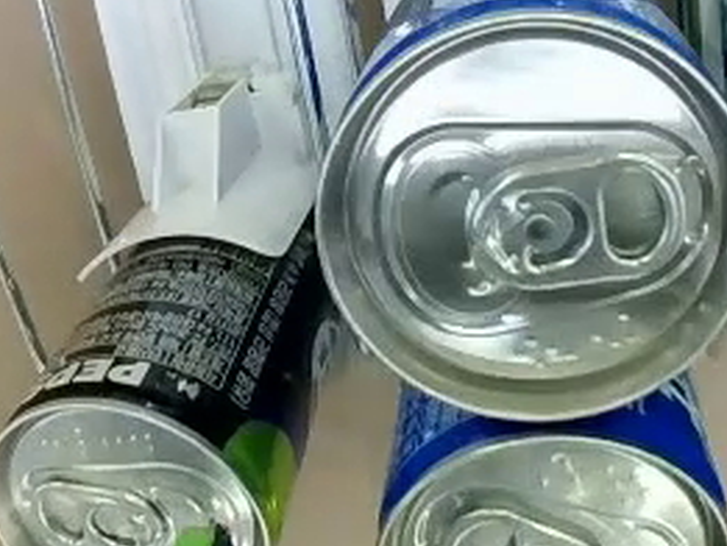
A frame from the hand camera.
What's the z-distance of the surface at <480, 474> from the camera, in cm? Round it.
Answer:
13 cm
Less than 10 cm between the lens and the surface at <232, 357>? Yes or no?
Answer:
no
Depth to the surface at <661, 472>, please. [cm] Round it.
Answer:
13 cm
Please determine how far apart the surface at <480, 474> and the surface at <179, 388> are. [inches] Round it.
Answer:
2 in
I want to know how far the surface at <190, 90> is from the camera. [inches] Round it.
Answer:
10 in
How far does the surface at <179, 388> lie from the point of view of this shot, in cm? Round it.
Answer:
16 cm
